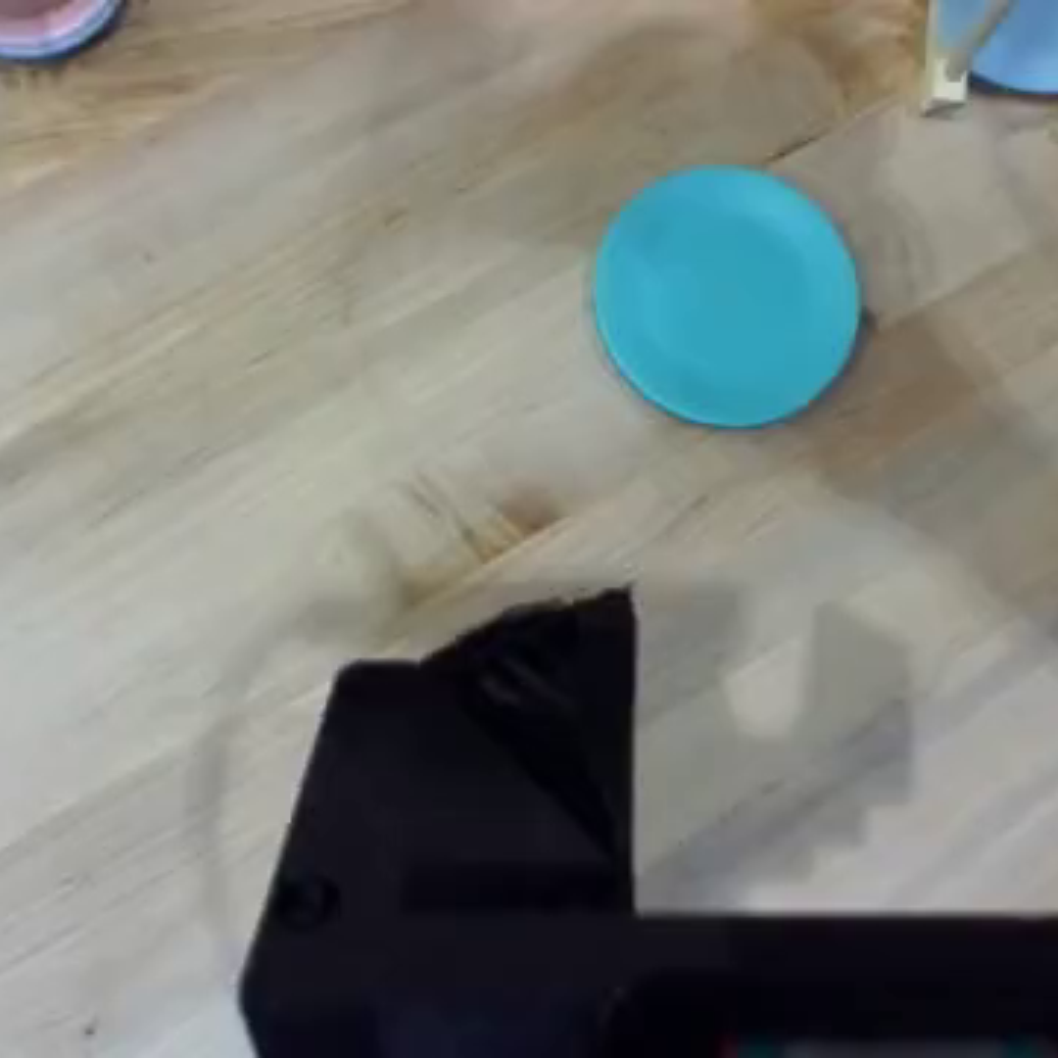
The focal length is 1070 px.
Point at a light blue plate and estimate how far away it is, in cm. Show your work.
Location: (724, 280)
Endpoints: (595, 296), (859, 296)
Span in pixels = 859 - 595 = 264 px
Actual span: about 11.5 cm
Distance from the camera = focal length * actual span / span in pixels = 1070 * 11.5 / 264 = 46.6 cm
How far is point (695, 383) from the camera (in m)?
0.45
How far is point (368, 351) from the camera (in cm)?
44.3
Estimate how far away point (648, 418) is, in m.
0.45
